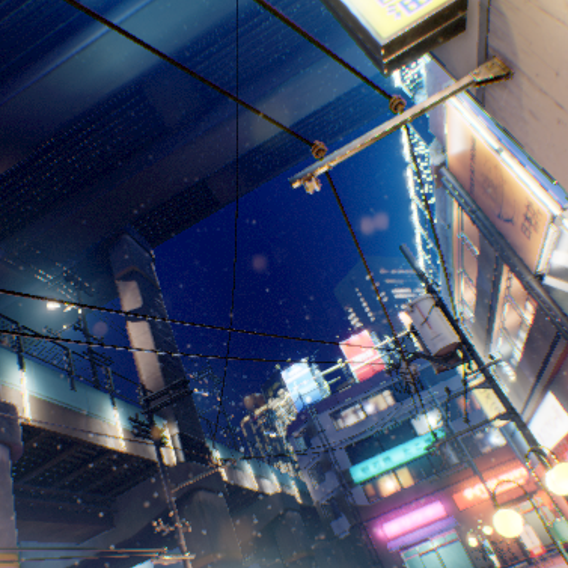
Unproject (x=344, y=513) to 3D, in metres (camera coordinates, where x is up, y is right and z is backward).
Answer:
(-17.68, 4.52, -35.42)

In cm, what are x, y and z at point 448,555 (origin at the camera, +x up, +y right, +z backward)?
(-2047, 1221, -3477)

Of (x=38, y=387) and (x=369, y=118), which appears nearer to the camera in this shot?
(x=38, y=387)

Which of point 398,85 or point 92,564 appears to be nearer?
point 398,85

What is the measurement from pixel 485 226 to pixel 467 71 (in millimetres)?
9345

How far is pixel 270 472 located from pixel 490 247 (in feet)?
86.0

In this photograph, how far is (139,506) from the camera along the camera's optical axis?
2072 cm

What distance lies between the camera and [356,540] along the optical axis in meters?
34.2

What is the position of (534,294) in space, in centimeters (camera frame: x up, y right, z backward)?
(-39, 662, -1344)

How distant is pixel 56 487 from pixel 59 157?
678 inches

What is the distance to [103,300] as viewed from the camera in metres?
32.9

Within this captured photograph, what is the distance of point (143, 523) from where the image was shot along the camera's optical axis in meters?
20.3

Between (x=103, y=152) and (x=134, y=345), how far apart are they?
35.4ft

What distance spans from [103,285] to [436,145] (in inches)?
893

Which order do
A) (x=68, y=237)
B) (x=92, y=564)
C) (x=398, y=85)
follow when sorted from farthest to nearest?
(x=68, y=237)
(x=92, y=564)
(x=398, y=85)

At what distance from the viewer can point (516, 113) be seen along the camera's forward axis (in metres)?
5.20

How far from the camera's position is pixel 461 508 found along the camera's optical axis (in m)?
33.2

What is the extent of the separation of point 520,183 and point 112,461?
1776 centimetres

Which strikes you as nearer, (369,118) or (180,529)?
(180,529)

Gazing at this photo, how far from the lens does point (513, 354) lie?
22443 mm

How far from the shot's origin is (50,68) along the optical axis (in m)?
21.6

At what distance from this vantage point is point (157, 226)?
32.8 meters

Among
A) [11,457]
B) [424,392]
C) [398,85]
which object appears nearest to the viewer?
[11,457]
